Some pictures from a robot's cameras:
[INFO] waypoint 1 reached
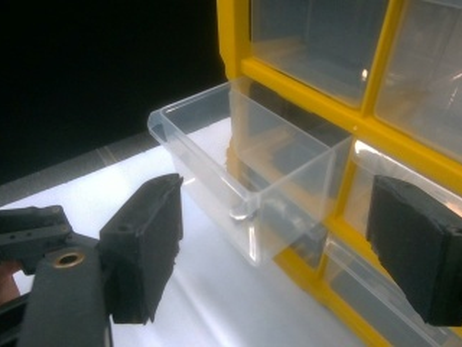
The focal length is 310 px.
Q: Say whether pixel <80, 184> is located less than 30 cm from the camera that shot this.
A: No
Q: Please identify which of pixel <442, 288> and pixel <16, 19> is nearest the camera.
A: pixel <442, 288>
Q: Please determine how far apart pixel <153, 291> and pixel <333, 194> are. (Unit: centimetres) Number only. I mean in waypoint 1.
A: 18.3
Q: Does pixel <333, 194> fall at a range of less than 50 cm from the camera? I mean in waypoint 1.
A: Yes
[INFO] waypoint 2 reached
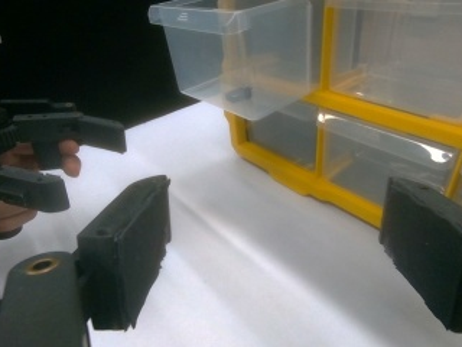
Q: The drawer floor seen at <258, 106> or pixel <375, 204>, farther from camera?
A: pixel <375, 204>
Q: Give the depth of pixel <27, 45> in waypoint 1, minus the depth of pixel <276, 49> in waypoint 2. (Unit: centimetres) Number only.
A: 87.2
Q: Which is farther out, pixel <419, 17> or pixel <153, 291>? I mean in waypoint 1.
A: pixel <419, 17>
